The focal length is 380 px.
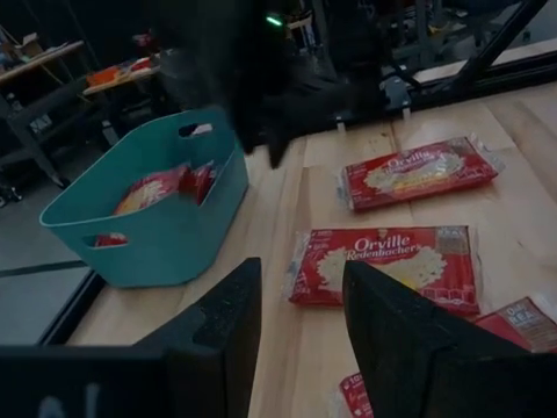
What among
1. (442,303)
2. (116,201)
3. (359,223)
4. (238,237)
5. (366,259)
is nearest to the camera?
(442,303)

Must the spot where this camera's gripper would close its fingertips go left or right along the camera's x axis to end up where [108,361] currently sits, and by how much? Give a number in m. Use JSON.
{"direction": "left", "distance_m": 0.024}

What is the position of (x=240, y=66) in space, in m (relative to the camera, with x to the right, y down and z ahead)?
(-0.029, -0.109, 0.287)

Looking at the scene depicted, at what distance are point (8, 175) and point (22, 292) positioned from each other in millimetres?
1805

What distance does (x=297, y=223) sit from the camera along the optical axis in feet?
1.517

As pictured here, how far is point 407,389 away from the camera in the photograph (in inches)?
2.68

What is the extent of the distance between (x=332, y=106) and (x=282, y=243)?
20.2 centimetres

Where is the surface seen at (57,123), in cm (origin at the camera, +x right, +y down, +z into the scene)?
(-206.6, -79.7, 346.2)

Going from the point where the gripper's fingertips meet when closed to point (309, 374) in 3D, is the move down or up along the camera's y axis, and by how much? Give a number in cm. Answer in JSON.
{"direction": "down", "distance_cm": 11.0}

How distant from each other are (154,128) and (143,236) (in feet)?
0.928

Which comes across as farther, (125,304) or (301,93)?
(125,304)

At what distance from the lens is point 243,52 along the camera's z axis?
0.924ft

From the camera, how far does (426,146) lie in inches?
19.27

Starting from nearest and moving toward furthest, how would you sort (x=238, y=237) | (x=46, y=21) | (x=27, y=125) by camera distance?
(x=238, y=237) < (x=27, y=125) < (x=46, y=21)

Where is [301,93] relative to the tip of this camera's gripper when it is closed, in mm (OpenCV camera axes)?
(7, -103, 162)

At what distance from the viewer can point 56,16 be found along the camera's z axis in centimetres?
357.8

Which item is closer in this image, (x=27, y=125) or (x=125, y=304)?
(x=125, y=304)

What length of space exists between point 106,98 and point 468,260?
3.385 metres

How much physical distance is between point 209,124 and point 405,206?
33.9 cm

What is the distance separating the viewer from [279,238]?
449 millimetres

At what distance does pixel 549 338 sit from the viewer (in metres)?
0.250

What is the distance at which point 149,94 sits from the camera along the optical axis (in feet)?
10.045

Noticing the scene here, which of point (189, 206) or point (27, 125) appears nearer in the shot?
point (189, 206)

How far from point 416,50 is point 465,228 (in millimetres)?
2932

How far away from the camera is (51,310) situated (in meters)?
1.930

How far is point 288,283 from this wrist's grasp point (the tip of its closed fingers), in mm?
277

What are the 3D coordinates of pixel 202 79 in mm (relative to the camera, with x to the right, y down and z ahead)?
(-56, -95, 277)
